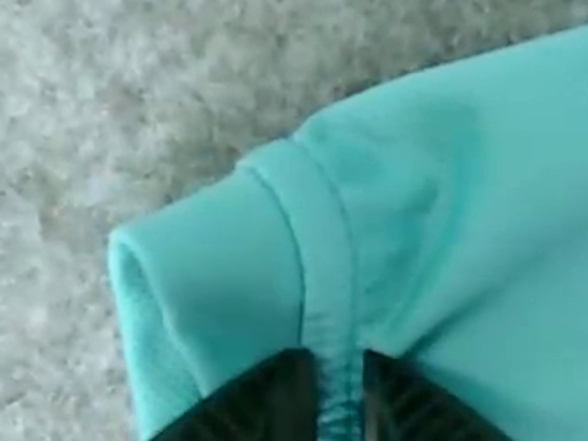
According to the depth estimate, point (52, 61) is 12.2cm from the camera.
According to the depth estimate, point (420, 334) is 12.0cm from the camera.
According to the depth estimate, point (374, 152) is 11.3cm from the camera.
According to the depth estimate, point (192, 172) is 12.3cm from the camera.
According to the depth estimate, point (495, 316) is 11.9cm from the camera.
